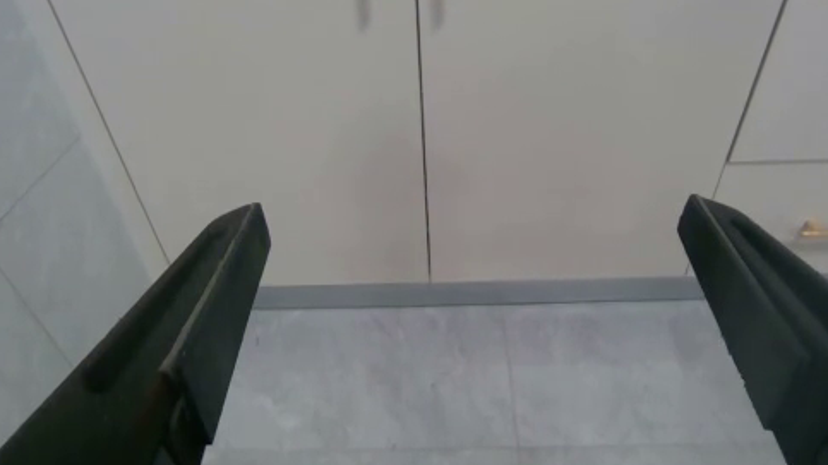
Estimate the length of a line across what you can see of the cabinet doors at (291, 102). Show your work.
Physical span: about 38.4 cm
Edge pixels: (101, 108), (418, 99)
Span in the image = sqrt((418 - 101)^2 + (108 - 99)^2) = 317 px
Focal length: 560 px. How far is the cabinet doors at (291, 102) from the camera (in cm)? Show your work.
Depth = focal length * physical span / span in the image = 560 * 38.4 / 317 = 67.8 cm
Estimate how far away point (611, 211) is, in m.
0.786
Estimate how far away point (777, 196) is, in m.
0.772
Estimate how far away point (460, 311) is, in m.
0.984
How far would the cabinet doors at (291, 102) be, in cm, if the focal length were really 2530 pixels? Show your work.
Depth = focal length * physical span / span in the image = 2530 * 38.4 / 317 = 306.5 cm
